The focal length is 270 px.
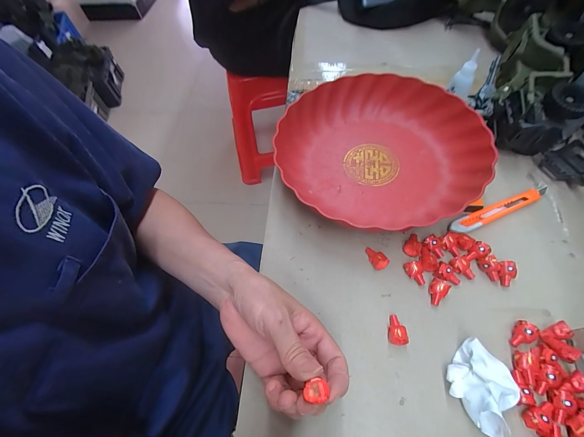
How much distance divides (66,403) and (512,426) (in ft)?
1.118

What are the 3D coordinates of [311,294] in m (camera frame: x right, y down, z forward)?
(0.020, 0.080, 0.289)

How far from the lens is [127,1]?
1.806 m

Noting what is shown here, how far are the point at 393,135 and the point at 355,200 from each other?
125 mm

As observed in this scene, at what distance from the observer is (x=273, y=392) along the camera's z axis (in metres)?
0.202

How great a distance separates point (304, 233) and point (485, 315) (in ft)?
0.660

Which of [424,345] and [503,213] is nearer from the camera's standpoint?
[424,345]

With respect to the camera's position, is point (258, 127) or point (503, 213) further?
point (258, 127)

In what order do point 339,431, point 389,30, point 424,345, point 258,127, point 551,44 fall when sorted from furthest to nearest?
1. point 258,127
2. point 389,30
3. point 551,44
4. point 424,345
5. point 339,431

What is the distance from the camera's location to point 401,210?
1.089 ft

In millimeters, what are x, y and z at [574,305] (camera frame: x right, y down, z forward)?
(275, 85, 268)

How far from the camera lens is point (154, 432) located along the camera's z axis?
307 millimetres

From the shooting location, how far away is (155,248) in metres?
0.305

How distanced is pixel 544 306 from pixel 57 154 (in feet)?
1.458

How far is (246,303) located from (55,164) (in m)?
0.175

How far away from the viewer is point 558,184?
0.340 m

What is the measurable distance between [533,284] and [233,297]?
0.302m

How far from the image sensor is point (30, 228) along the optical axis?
171mm

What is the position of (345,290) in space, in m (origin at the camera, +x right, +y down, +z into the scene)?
(0.056, 0.076, 0.290)

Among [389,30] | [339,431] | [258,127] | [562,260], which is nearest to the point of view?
[339,431]

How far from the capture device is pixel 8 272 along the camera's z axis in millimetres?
156

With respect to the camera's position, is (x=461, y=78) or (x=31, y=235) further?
(x=461, y=78)

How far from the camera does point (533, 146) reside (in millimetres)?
339
